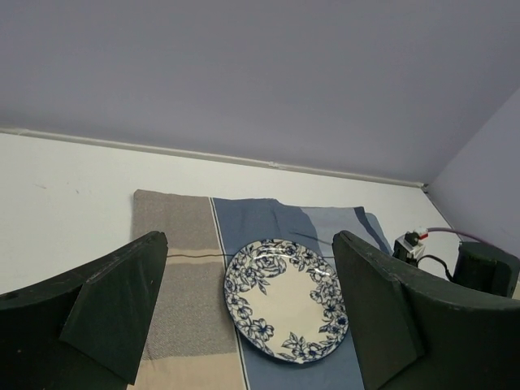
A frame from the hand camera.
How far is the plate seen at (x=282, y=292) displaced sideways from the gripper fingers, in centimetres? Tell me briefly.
Close to 4.0cm right.
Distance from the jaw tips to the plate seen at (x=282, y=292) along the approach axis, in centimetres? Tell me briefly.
Roughly 13.2cm ahead of the tips.
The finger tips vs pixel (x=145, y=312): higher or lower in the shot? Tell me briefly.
In the shot, the finger tips appear higher than pixel (x=145, y=312).
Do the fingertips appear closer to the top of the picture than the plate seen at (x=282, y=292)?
Yes.
